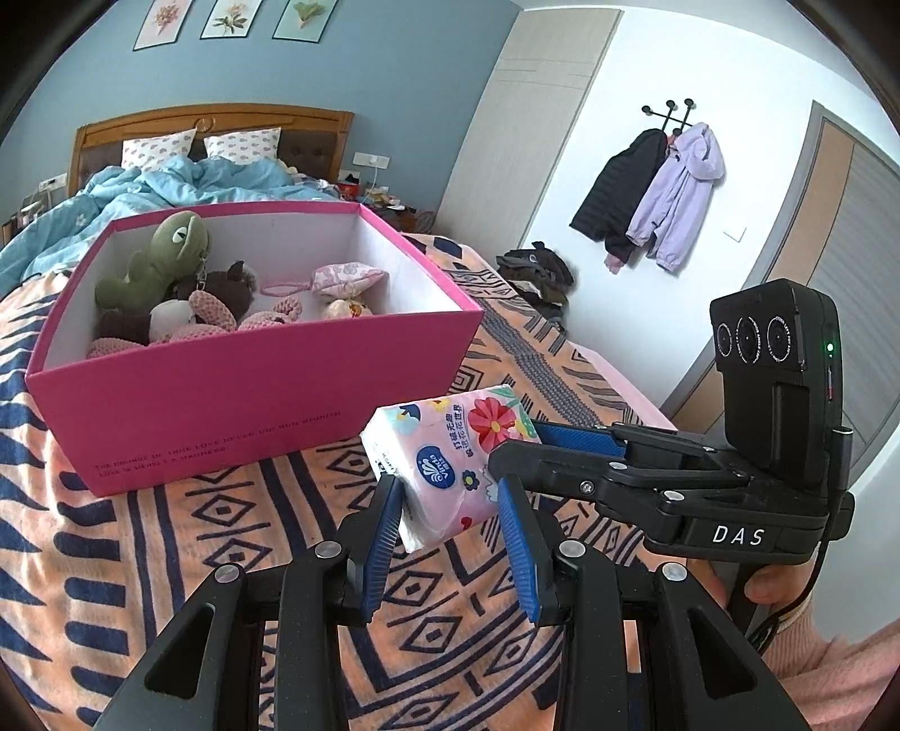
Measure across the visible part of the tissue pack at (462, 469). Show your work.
Real size: about 5.1 cm
Edge pixels: (433, 399), (484, 521)
Apparent size = sqrt((484 - 433)^2 + (521 - 399)^2) = 132 px
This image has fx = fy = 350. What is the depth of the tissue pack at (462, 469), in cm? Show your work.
Distance = focal length * real size / apparent size = 350 * 5.1 / 132 = 13.5 cm
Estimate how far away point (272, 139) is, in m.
1.277
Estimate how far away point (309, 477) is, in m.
0.216
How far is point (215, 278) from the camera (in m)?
0.239
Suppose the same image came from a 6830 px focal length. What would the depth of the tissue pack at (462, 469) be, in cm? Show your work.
Distance = focal length * real size / apparent size = 6830 * 5.1 / 132 = 263.9 cm
